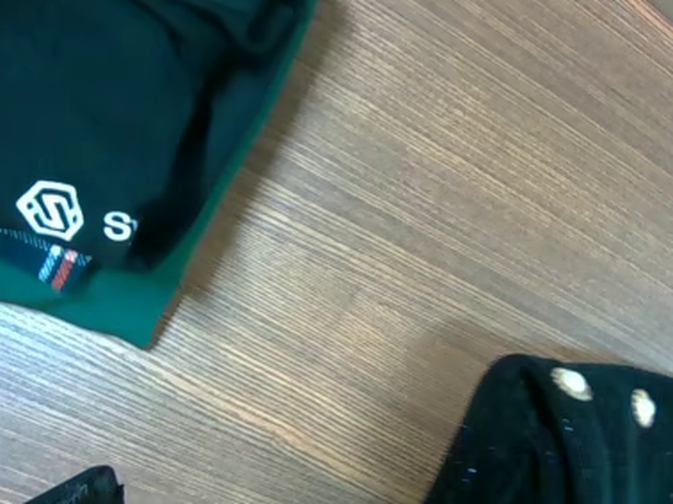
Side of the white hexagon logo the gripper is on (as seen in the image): right
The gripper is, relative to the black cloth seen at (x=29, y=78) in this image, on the right.
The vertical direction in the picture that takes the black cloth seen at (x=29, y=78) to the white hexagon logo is down.
